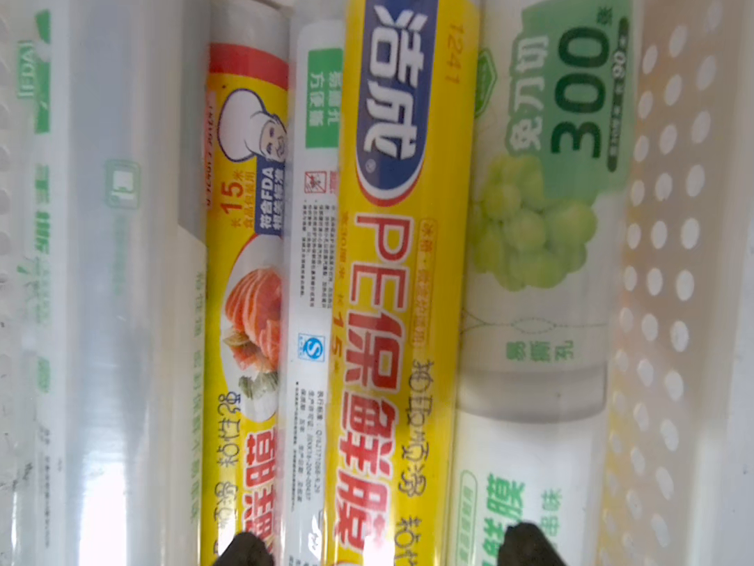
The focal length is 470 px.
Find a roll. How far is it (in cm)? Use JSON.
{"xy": [411, 21], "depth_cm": 13.4}
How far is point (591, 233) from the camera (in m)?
0.130
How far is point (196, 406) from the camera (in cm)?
16.1
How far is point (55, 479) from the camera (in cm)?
14.2
